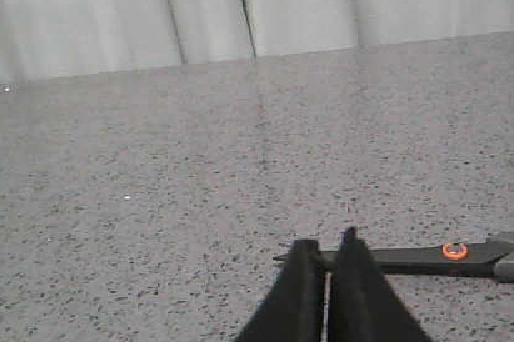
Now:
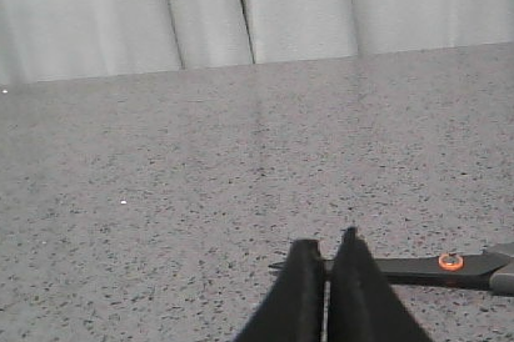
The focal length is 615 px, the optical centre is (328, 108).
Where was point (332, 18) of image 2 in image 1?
[332, 10]
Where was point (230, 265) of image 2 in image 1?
[234, 258]
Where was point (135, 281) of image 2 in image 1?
[140, 276]
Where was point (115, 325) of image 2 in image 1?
[121, 320]
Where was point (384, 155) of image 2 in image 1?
[386, 146]
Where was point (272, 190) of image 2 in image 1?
[274, 183]
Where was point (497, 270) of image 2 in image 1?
[501, 258]
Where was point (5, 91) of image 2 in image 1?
[7, 89]
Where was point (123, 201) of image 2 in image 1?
[126, 196]
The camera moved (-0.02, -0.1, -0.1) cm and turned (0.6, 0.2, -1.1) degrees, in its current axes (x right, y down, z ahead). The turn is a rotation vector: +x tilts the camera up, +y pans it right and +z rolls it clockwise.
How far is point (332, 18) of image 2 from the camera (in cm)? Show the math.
Match in image 1: (332, 10)
Lens distortion: small
With the camera's turn undone = (332, 10) rotated by (-0.6, -0.2, 1.1) degrees = (332, 17)
Shift in y = 17 - 18 = -1 px, too small to triangulate
Estimated depth ≈ 60.1 cm
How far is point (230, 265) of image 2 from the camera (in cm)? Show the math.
Match in image 1: (234, 258)
Lens distortion: small
With the camera's turn undone = (234, 258) rotated by (-0.6, -0.2, 1.1) degrees = (229, 263)
Shift in y = 263 - 265 = -2 px, too small to triangulate
Estimated depth ≈ 29.3 cm
